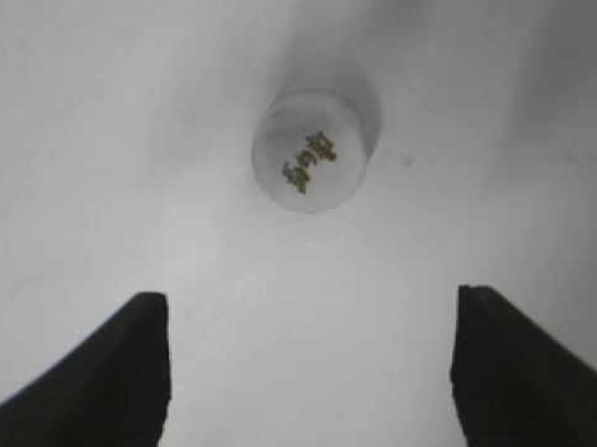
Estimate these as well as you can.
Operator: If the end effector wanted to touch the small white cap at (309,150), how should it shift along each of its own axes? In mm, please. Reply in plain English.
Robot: The move that takes the tool tip to the small white cap at (309,150), in its own frame, is 0 mm left, 27 mm up and 34 mm forward.
